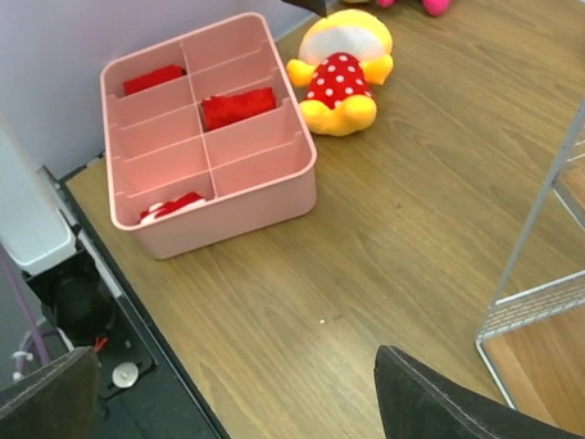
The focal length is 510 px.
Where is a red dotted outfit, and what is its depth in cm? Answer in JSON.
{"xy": [338, 78], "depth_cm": 60.8}
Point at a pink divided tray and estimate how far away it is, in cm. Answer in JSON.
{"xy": [249, 167], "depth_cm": 59.1}
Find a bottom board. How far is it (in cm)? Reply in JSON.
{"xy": [580, 370], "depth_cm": 44.5}
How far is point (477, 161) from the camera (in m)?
0.585
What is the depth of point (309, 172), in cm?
53.5
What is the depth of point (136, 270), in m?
0.625
